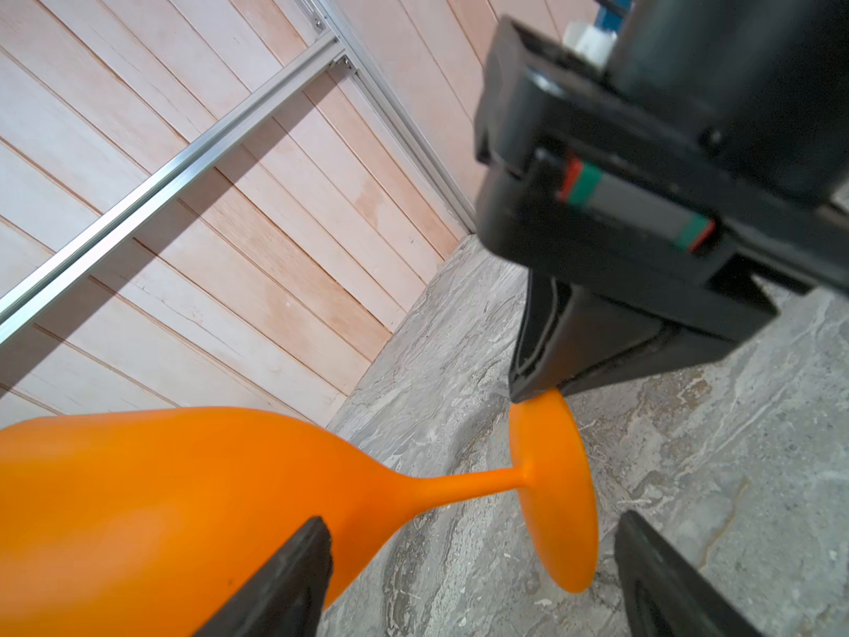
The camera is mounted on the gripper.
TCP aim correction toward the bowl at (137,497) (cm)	left 8; up 2
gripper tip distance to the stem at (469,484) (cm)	3
